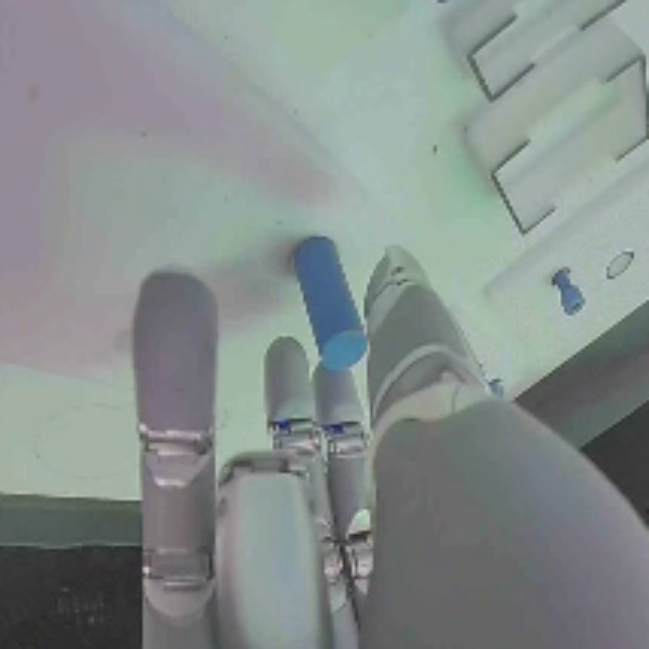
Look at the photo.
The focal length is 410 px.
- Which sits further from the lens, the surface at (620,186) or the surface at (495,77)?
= surface at (620,186)
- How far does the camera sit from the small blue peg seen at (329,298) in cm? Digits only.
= 14.3
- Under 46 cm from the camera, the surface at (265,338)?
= Yes.
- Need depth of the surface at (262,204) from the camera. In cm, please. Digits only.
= 15.0
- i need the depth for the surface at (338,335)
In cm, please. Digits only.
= 13.6
